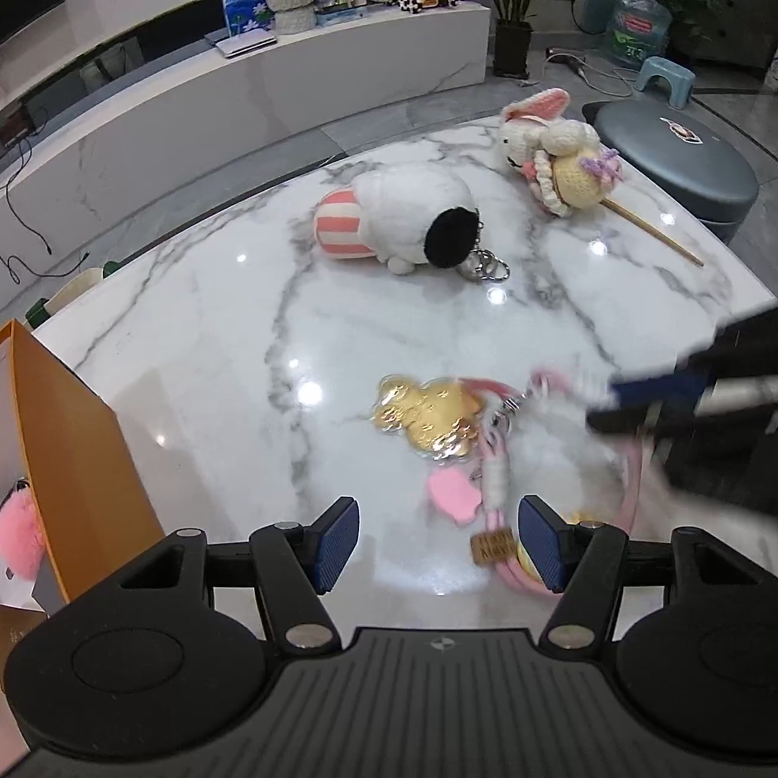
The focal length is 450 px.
The width across the gold charm at 437,414 works out to 4.4 centimetres.
Measured end to end, the gold charm at 437,414 is approximately 6.2 centimetres.
The real-world distance between the gold charm at 437,414 and the big white plush dog at 410,214 is approximately 12.5 centimetres.
